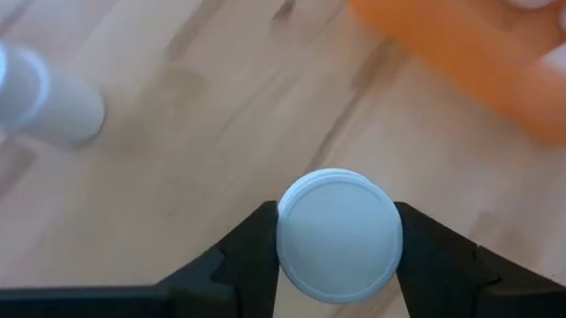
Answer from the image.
Where along the depth axis is the point at (416, 176), counting from the camera? Answer in millimeters. Answer in JSON.
=> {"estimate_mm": 217}
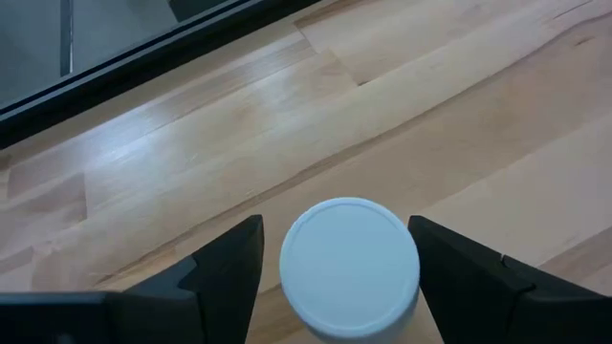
Where along the depth axis is the point at (27, 181), counting from the camera? Answer in millimeters. Answer in JSON.
=> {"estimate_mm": 210}
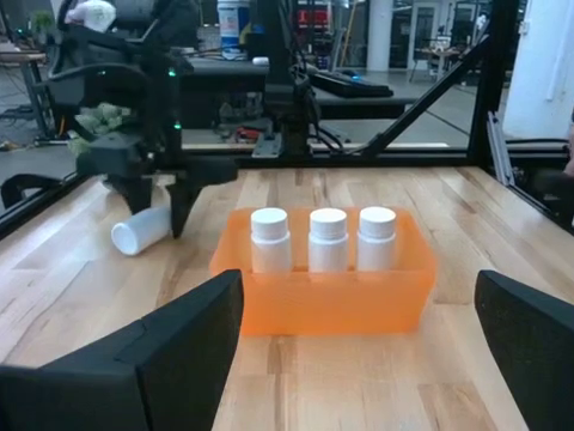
Where along the depth axis is the point at (313, 183), counting from the camera? Answer in millimeters. Answer in JSON.
=> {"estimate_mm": 688}
